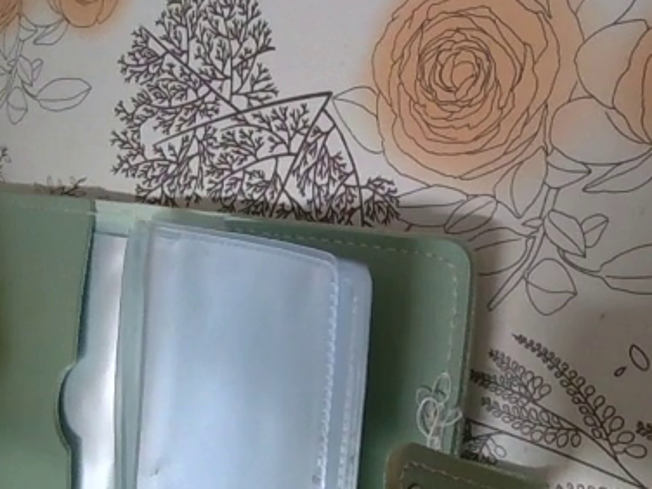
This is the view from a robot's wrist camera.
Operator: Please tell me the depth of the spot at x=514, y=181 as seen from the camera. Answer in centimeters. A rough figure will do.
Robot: Close to 12 cm.
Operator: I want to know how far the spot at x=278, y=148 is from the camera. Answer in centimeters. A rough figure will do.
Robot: I'd say 15 cm.
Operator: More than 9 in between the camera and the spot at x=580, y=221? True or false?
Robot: false
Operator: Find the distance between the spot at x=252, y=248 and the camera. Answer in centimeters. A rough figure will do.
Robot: Somewhere near 14 cm.
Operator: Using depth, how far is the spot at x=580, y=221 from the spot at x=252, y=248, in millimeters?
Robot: approx 63 mm
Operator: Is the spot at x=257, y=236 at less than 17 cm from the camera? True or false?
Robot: true
